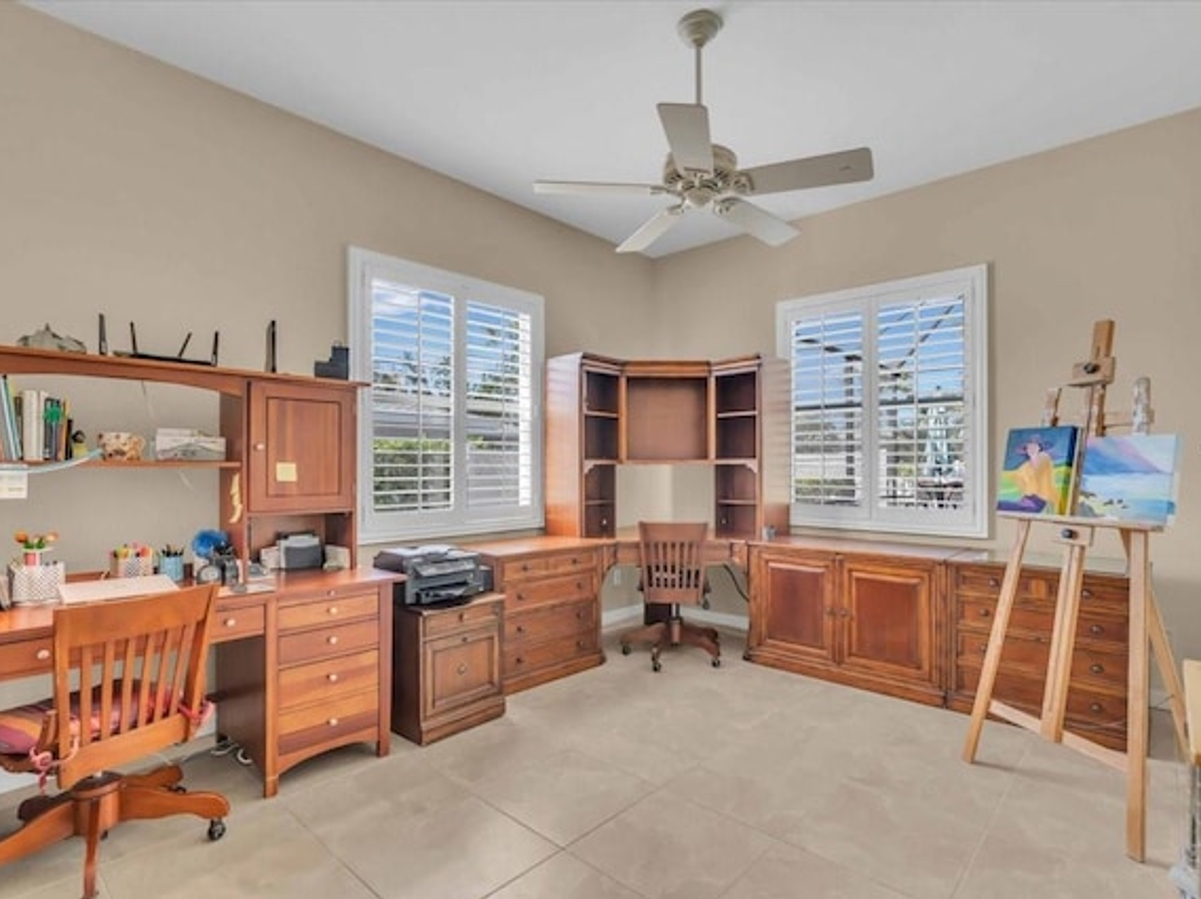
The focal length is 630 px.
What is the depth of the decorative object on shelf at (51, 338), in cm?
243.4
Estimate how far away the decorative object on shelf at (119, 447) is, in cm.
266.2
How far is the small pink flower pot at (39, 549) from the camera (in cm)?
241.8
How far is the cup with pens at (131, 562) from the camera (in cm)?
268.9
